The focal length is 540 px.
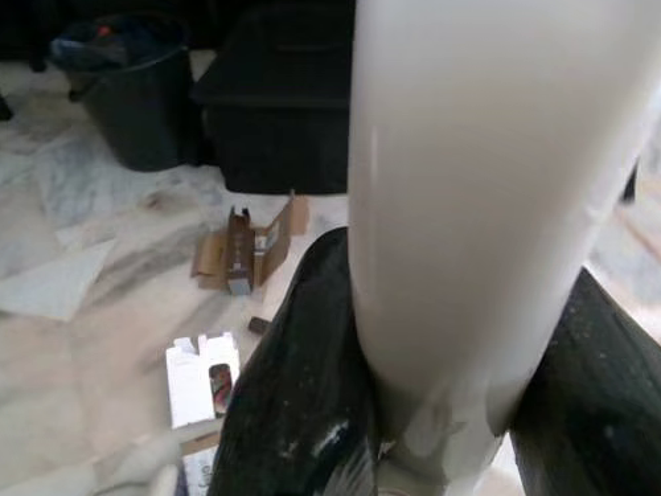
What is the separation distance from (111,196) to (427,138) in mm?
1306

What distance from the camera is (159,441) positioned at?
0.85 m

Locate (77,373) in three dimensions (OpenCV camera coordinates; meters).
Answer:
(-0.434, 0.217, 0.943)

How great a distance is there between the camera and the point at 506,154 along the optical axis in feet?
0.20

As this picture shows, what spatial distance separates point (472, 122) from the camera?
0.199ft

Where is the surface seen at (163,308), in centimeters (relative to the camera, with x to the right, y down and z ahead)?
(-31.1, 11.4, 102.2)

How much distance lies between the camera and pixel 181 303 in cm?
102.9

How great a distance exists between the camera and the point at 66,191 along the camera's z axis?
1285 millimetres

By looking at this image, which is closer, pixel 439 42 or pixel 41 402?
pixel 439 42

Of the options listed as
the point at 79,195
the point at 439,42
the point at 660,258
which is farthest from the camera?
the point at 79,195

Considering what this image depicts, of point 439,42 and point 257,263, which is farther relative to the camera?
point 257,263

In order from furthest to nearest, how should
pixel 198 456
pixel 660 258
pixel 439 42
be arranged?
pixel 660 258
pixel 198 456
pixel 439 42

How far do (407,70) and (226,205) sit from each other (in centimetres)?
117.7

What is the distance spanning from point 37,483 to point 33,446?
6.2 centimetres

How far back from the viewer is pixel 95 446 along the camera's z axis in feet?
2.81

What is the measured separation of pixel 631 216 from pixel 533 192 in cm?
120.5

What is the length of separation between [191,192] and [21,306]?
0.41 metres

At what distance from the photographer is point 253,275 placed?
1032 millimetres

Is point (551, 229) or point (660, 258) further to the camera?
point (660, 258)

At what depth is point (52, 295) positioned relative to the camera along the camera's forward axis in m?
1.07

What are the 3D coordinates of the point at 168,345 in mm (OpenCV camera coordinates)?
(-286, 174, 965)

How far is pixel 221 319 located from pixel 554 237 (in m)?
0.97

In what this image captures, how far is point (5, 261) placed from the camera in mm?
1143
